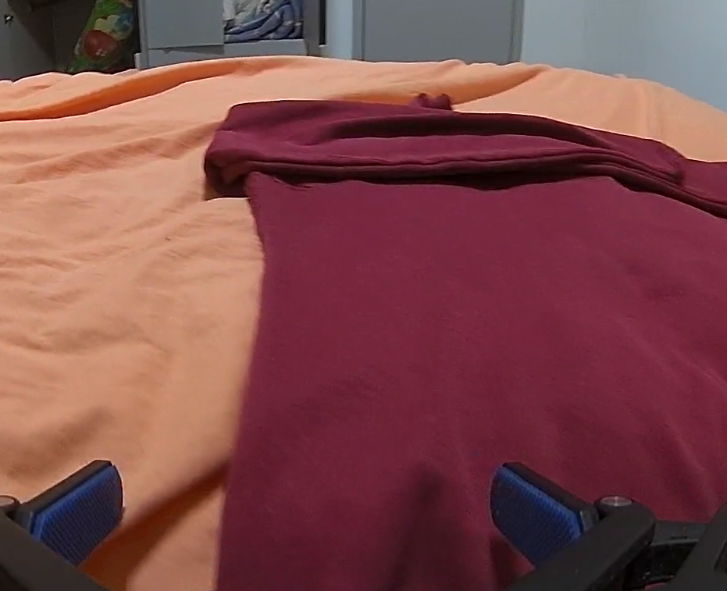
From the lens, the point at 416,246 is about 29.4 cm away.
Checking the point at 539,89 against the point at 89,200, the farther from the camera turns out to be the point at 539,89.
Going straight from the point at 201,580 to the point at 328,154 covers 30.8 cm.
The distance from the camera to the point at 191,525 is 16.0 cm.
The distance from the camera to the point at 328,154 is 39.9 cm.
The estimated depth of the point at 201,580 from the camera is 15.2 cm.
